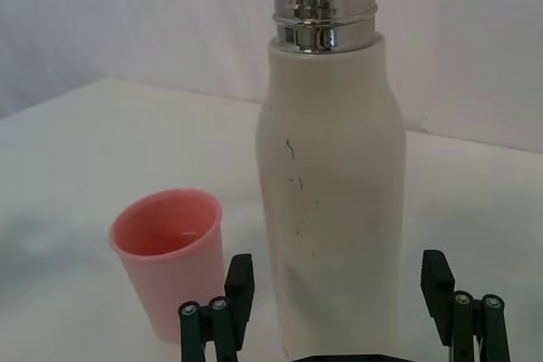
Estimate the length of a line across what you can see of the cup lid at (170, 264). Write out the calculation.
Real size ≈ 5.7 cm
Edge pixels: (133, 284), (221, 239)
Size in pixels = √((221 − 133)² + (284 − 239)²) = 99 px
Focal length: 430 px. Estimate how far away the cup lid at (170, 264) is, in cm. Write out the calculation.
Distance from the camera = focal length × real size ÷ size in pixels = 430 × 5.7 ÷ 99 = 24.8 cm
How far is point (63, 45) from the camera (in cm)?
79.0
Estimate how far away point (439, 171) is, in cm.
45.3
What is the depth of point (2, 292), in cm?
33.3
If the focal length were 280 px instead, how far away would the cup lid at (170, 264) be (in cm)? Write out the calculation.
Distance from the camera = focal length × real size ÷ size in pixels = 280 × 5.7 ÷ 99 = 16.1 cm
